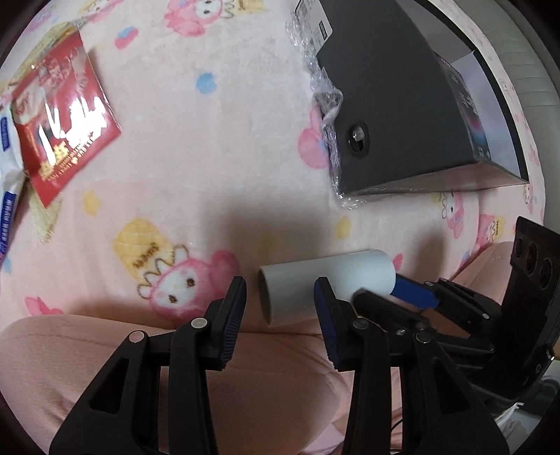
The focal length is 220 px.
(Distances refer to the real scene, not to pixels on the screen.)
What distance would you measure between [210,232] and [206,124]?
0.201ft

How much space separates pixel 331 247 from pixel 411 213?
8.6 centimetres

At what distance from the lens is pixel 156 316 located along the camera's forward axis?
0.362 feet

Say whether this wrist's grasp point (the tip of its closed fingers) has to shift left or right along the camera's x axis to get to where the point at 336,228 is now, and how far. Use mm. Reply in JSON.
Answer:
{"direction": "right", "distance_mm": 38}

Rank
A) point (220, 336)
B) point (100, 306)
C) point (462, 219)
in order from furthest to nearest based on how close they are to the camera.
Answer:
point (462, 219) → point (100, 306) → point (220, 336)

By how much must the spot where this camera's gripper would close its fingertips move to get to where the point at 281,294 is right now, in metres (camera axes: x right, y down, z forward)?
(0.002, 0.001, -0.017)

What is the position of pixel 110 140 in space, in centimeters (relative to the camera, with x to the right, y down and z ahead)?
(-9.8, -5.1, 9.0)

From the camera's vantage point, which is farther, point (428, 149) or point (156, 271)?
point (156, 271)

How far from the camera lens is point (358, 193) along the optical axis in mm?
137

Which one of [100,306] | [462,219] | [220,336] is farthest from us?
[462,219]

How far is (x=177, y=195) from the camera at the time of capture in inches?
4.19

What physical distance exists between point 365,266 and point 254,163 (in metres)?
0.093

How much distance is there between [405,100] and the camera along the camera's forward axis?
90 millimetres

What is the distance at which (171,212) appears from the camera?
0.107 metres

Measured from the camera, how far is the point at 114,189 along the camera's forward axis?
0.308ft

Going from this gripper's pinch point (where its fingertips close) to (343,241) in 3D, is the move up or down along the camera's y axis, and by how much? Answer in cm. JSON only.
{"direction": "up", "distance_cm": 2.6}

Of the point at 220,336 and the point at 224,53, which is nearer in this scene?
the point at 220,336

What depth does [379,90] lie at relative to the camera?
0.105m

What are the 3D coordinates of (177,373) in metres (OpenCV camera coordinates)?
(-0.032, 0.045, 0.050)

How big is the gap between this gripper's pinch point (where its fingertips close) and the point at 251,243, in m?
0.031

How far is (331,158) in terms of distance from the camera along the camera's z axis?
0.129 meters

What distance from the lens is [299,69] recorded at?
11.7cm

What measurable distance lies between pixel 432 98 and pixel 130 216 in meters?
0.173

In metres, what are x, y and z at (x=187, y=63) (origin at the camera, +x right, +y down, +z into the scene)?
(-0.057, -0.104, 0.097)

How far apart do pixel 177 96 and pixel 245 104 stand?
42mm

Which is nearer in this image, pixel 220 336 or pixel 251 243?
pixel 220 336

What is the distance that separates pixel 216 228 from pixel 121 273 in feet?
0.217
